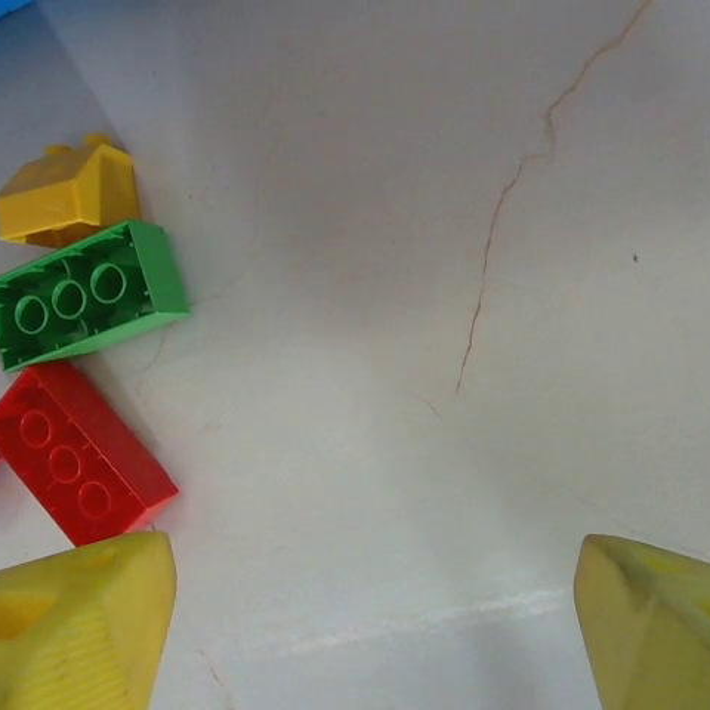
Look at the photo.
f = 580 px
**After spinning the image a full circle, would the studded red lego near x=67, y=444 lie left or right of centre?**
Left.

**If the gripper swept sideways toward the green lego near x=107, y=289, which of its sides, left or right, would the gripper reach last, as seen from the camera?**
Left.

